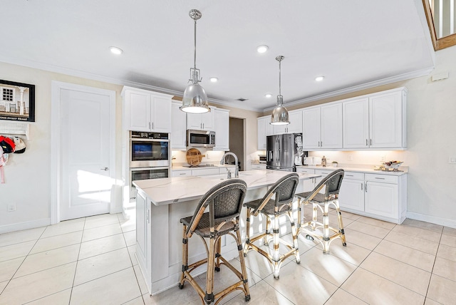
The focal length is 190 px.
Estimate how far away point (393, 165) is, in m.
3.535
